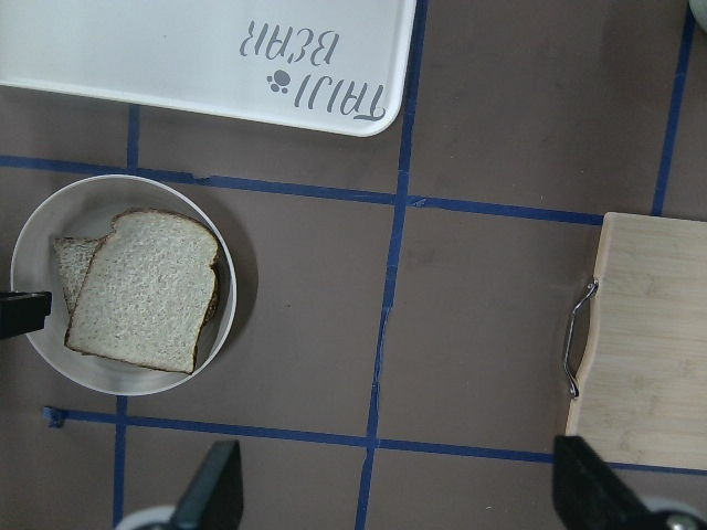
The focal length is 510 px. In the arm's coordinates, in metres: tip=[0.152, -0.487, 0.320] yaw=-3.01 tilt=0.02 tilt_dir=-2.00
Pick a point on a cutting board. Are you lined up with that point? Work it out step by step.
Cutting board: at (639, 409)
Where the gripper would land: (365, 296)
Error right in the picture ≈ 0.254 m
Error up in the picture ≈ -0.113 m
Picture right, in the arm's axes = (cos(yaw), sin(yaw)) = (cos(-3.01), sin(-3.01)) = (-0.991, -0.131)
Picture up, in the arm's axes = (-sin(yaw), cos(yaw)) = (0.131, -0.991)
Move = error right × picture right + error up × picture up = 0.254 × (-0.991, -0.131) + (-0.113) × (0.131, -0.991) = (-0.267, 0.079) m
Target = tip + move = (0.152, -0.487) + (-0.267, 0.079) = (-0.115, -0.408) m
Length of the move = √((-0.267)² + 0.079²) = 0.278 m
Lined up (within 0.02 m)? 0.278 ≥ 0.02, so no
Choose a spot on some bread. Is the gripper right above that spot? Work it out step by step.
Bread: at (148, 289)
Where the gripper would land: (365, 296)
Error right in the picture ≈ -0.182 m
Error up in the picture ≈ 0.018 m
Picture right, in the arm's axes = (cos(yaw), sin(yaw)) = (cos(-3.01), sin(-3.01)) = (-0.991, -0.131)
Picture up, in the arm's axes = (-sin(yaw), cos(yaw)) = (0.131, -0.991)
Move = error right × picture right + error up × picture up = -0.182 × (-0.991, -0.131) + 0.018 × (0.131, -0.991) = (0.183, 0.006) m
Target = tip + move = (0.152, -0.487) + (0.183, 0.006) = (0.335, -0.481) m
Length of the move = √(0.183² + 0.006²) = 0.183 m
Lined up (within 0.02 m)? 0.183 ≥ 0.02, so no
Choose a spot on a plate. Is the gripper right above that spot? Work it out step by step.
Plate: at (82, 209)
Where the gripper would land: (365, 296)
Error right in the picture ≈ -0.251 m
Error up in the picture ≈ 0.088 m
Picture right, in the arm's axes = (cos(yaw), sin(yaw)) = (cos(-3.01), sin(-3.01)) = (-0.991, -0.131)
Picture up, in the arm's axes = (-sin(yaw), cos(yaw)) = (0.131, -0.991)
Move = error right × picture right + error up × picture up = -0.251 × (-0.991, -0.131) + 0.088 × (0.131, -0.991) = (0.260, -0.054) m
Target = tip + move = (0.152, -0.487) + (0.260, -0.054) = (0.412, -0.541) m
Length of the move = √(0.260² + (-0.054)²) = 0.266 m
Lined up (within 0.02 m)? 0.266 ≥ 0.02, so no
